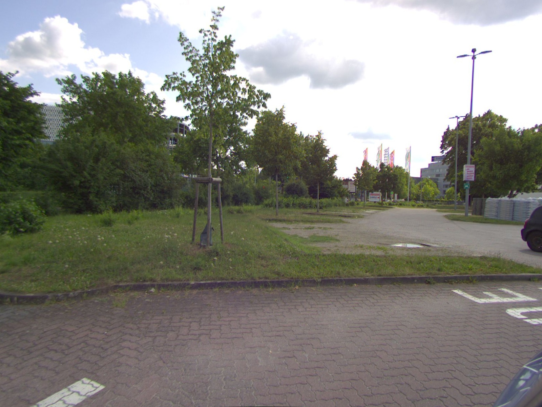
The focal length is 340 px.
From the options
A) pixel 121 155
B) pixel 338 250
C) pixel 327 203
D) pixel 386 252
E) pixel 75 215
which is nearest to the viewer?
pixel 386 252

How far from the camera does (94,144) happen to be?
52.0 ft

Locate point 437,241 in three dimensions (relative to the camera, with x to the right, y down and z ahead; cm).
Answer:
(518, 113, 1060)

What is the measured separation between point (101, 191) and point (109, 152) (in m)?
1.88

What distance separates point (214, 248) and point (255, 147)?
12834 mm

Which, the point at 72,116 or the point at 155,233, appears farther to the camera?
the point at 72,116

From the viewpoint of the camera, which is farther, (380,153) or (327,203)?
(380,153)

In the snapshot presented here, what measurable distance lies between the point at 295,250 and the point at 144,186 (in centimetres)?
1468

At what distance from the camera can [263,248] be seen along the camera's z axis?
6.69 metres

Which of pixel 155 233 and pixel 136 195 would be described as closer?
pixel 155 233

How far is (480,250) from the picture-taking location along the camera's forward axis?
9.15 meters

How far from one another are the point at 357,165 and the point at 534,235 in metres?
37.0

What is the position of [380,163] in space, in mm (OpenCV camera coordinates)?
(21923, -7708, 67803)

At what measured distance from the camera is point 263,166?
18.8m

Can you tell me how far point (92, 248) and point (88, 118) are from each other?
21.8 metres

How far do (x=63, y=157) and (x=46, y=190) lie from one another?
64.5 inches

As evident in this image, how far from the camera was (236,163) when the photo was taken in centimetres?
4015

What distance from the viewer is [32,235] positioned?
328 inches

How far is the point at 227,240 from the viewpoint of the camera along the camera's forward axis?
7769 mm

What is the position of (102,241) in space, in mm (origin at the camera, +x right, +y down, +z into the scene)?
(-3613, 779, 7151)

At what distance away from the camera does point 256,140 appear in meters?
18.0

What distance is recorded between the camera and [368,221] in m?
19.1

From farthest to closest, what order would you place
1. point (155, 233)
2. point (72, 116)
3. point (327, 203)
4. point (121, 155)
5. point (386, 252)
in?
point (327, 203) > point (72, 116) > point (121, 155) > point (155, 233) > point (386, 252)
